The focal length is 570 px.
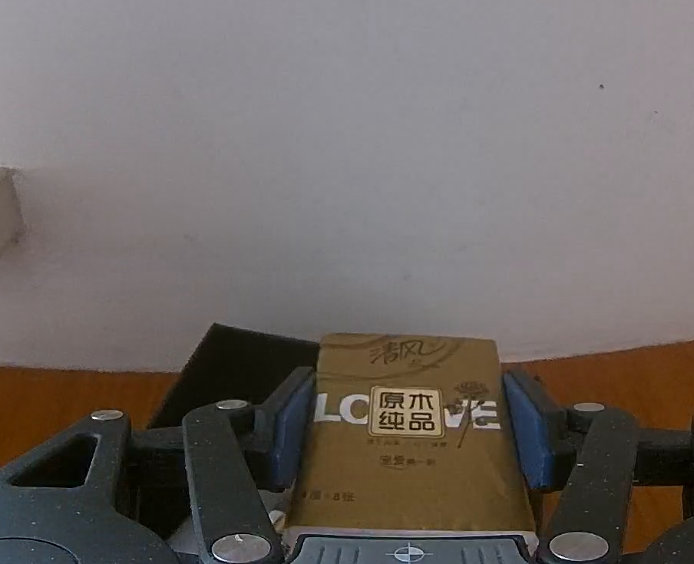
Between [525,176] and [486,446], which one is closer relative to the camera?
[486,446]

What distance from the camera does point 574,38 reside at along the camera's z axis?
0.601 feet

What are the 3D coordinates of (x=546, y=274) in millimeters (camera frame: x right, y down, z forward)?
(88, -3, 242)

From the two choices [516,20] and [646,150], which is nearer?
[516,20]

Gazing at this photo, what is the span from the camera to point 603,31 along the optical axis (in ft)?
0.59

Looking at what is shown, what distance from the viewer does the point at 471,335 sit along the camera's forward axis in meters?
0.26

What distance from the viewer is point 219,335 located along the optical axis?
0.664 feet

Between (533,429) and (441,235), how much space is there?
0.14m

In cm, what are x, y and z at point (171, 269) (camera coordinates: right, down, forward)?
(-7.4, -0.4, 23.4)

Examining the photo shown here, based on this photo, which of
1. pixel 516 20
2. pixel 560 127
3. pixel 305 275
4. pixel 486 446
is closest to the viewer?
pixel 486 446

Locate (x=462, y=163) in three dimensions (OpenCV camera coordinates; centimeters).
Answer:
(4.3, -4.5, 21.1)

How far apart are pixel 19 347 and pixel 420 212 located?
20.9 cm

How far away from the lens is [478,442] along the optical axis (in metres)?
0.10

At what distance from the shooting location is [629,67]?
18.9cm

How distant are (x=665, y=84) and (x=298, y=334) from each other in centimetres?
18.8

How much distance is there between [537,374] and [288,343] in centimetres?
13.1

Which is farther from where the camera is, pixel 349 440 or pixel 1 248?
pixel 1 248

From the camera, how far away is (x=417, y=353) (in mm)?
127

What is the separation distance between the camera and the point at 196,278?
23.7 centimetres

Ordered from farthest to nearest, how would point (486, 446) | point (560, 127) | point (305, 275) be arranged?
point (305, 275)
point (560, 127)
point (486, 446)

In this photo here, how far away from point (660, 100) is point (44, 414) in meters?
0.31

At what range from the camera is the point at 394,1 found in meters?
0.18

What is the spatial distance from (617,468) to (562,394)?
0.634 ft
